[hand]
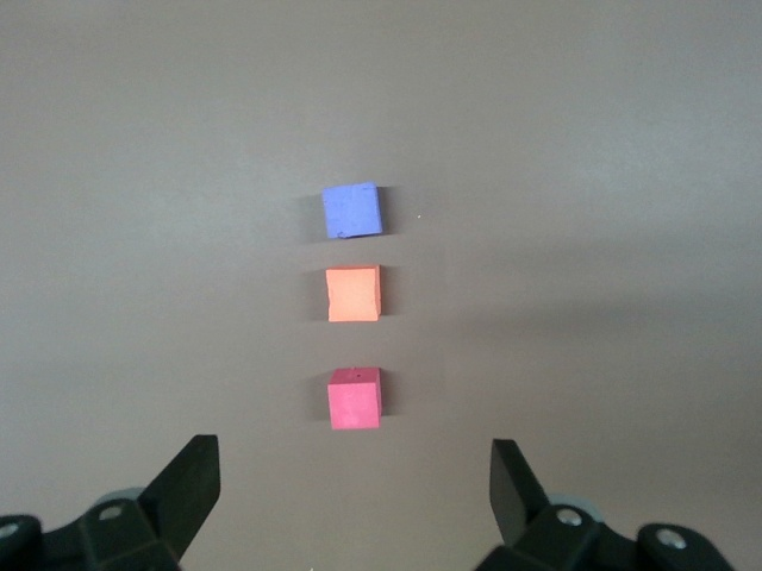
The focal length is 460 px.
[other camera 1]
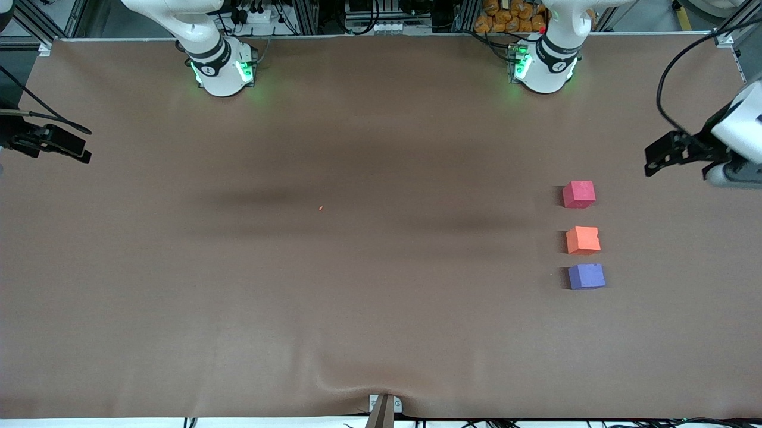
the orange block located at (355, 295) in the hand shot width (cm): 6.4
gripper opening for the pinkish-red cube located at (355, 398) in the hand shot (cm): 6.5
